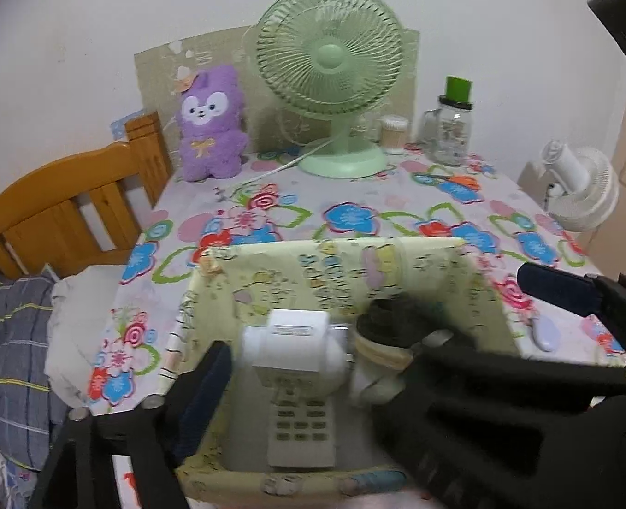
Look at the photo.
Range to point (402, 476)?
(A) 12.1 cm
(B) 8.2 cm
B
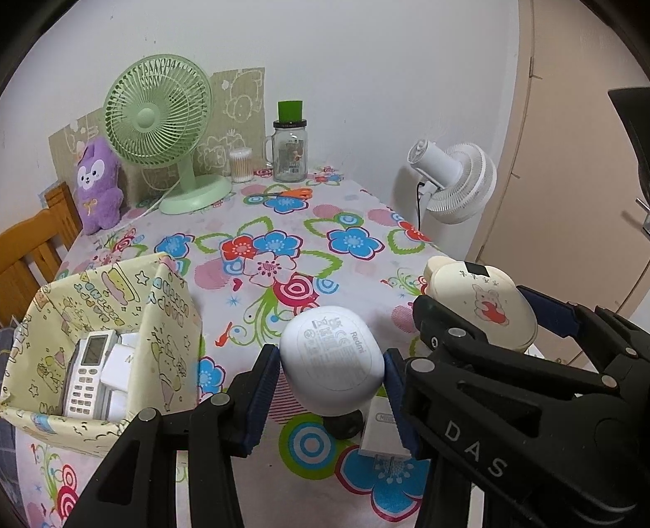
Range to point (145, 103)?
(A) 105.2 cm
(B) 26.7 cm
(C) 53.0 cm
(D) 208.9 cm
B
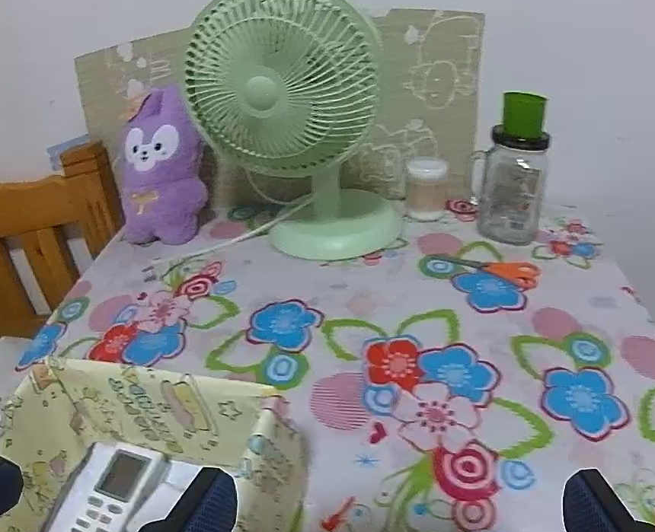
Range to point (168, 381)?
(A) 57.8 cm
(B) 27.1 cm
B
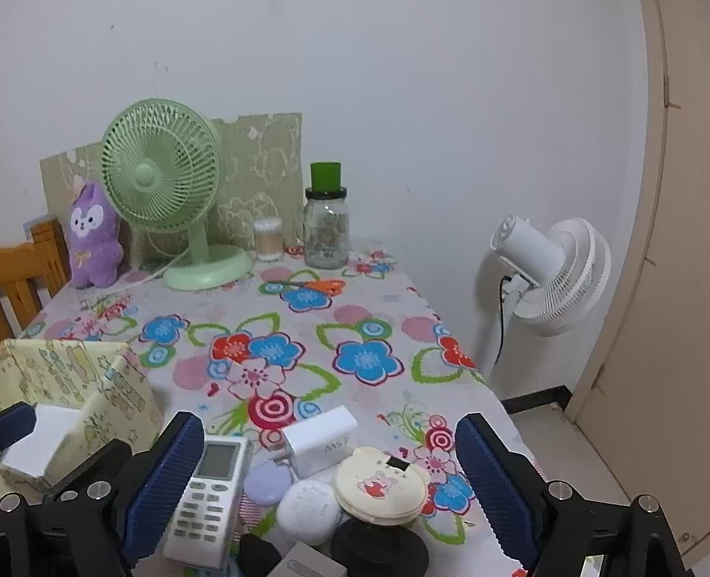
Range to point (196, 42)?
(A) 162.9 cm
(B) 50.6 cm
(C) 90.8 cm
B
